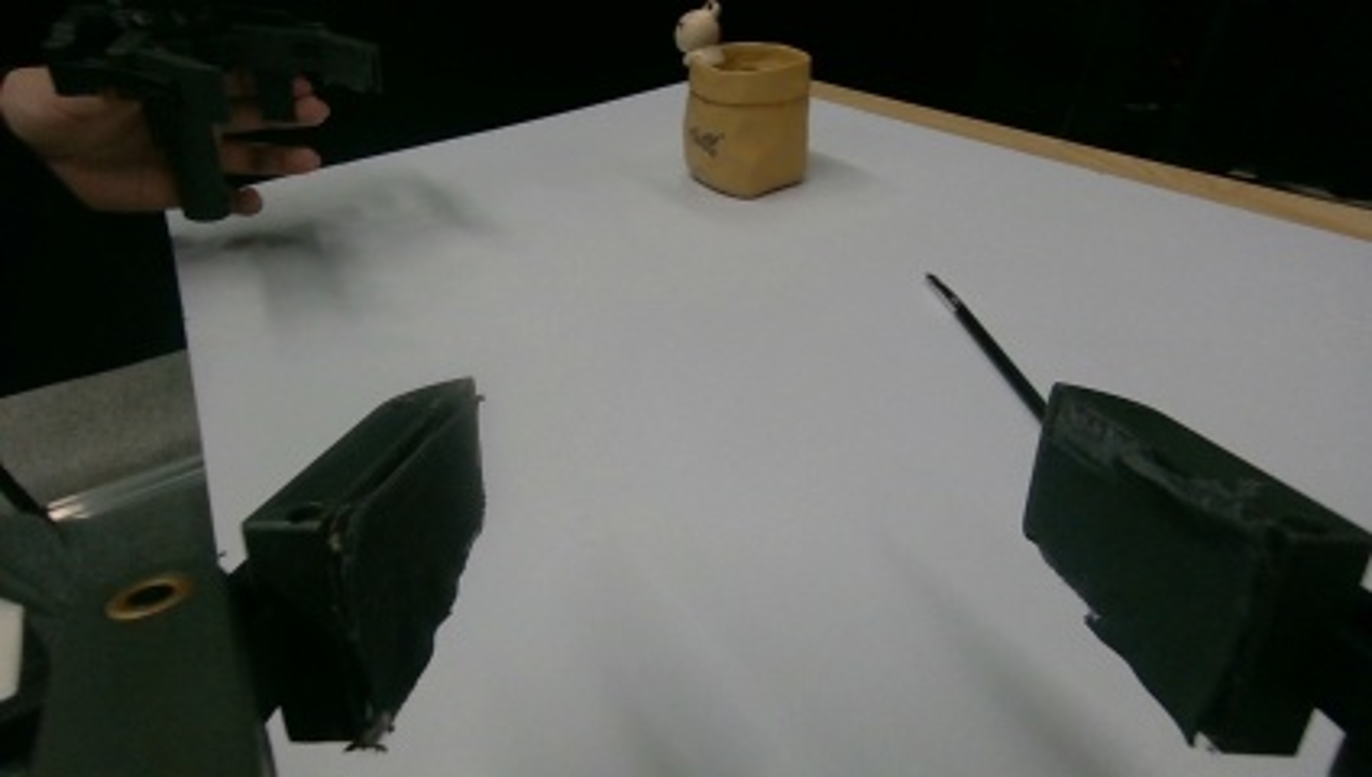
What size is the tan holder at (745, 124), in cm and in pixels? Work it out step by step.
Actual size ≈ 9.6 cm
Edge pixels: (743, 196), (749, 44)
Size in the image = √((749 - 743)² + (196 - 44)²) = 152 px
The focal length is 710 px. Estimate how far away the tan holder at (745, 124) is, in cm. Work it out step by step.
Depth = focal length · actual size / size in the image = 710 · 9.6 / 152 = 44.8 cm
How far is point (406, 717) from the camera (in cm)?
18.1
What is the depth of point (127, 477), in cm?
123.8
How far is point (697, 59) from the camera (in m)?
0.422
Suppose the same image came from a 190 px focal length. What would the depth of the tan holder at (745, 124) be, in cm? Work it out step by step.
Depth = focal length · actual size / size in the image = 190 · 9.6 / 152 = 12.0 cm
